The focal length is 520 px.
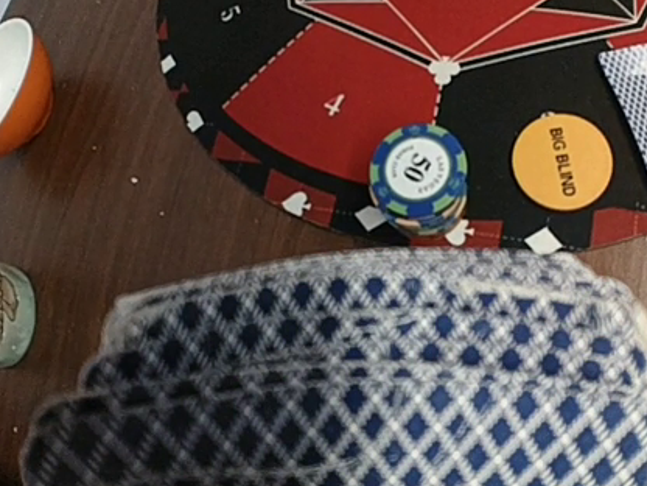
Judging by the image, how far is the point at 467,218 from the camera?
0.779ft

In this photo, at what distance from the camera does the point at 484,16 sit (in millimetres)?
258

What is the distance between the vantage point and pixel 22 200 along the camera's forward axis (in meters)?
0.36

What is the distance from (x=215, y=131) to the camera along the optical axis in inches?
11.94

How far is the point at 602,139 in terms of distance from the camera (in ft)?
0.71

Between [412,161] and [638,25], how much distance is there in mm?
155

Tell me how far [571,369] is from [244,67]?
0.30 metres

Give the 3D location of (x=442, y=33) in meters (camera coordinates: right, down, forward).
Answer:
(0.063, -0.115, 0.265)

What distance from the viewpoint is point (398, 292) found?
0.05m

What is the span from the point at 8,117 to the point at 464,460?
373mm

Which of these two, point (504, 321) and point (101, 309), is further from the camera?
point (101, 309)

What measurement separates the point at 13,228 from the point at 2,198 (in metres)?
0.04

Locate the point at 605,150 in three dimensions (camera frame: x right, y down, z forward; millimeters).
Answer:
(131, -44, 217)

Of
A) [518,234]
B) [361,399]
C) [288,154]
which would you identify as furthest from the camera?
[288,154]

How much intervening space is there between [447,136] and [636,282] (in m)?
0.11

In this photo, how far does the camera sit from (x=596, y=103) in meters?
0.23

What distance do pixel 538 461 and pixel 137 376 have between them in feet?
0.13

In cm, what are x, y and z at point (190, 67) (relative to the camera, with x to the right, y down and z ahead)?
(-8.9, -11.4, 32.4)

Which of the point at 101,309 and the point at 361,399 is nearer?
the point at 361,399

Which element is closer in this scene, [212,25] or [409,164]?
[409,164]

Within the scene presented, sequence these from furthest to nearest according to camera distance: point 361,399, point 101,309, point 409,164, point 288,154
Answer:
1. point 101,309
2. point 288,154
3. point 409,164
4. point 361,399

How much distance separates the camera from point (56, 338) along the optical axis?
1.046ft

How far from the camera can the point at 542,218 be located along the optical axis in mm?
224
